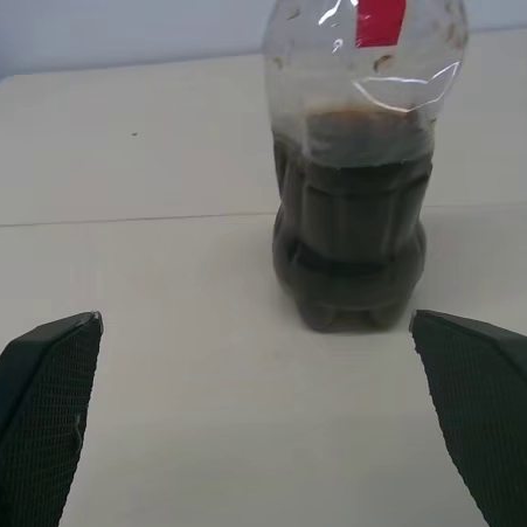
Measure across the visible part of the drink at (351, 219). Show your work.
Actual size ~ 5.6 cm
Endpoints: (277, 219), (419, 220)
Size in pixels = sqrt((419 - 277)**2 + (220 - 219)**2) = 142 px
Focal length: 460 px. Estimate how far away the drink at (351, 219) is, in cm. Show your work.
Depth = focal length * actual size / size in pixels = 460 * 5.6 / 142 = 18.1 cm
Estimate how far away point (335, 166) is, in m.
0.16
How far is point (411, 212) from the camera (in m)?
0.17
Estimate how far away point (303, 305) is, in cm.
20.5
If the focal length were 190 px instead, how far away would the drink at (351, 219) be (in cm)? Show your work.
Depth = focal length * actual size / size in pixels = 190 * 5.6 / 142 = 7.5 cm
